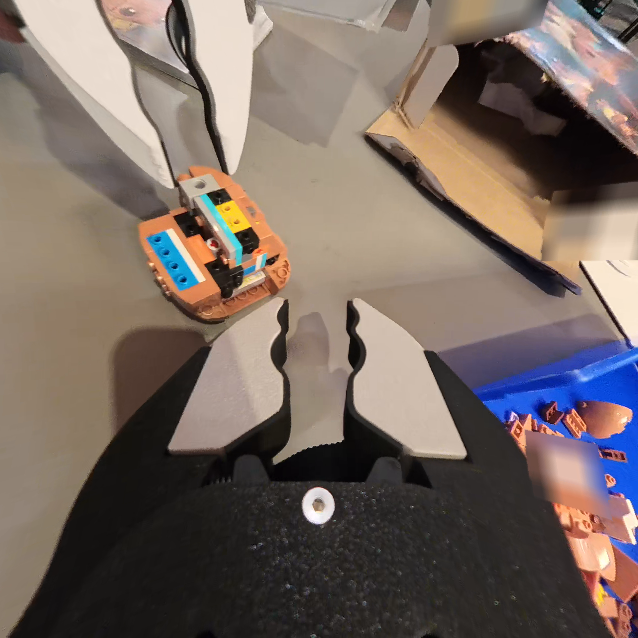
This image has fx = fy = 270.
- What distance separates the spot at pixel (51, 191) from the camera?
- 6.2 in
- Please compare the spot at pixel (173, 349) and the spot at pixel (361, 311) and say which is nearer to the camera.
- the spot at pixel (361, 311)
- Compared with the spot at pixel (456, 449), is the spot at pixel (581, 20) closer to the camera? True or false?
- false
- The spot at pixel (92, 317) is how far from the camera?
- 5.7 in
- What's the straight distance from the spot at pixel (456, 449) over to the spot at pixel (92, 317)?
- 7.0 in
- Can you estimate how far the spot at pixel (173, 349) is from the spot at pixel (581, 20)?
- 22.0 in
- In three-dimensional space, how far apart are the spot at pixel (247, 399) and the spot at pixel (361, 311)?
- 2.4 in
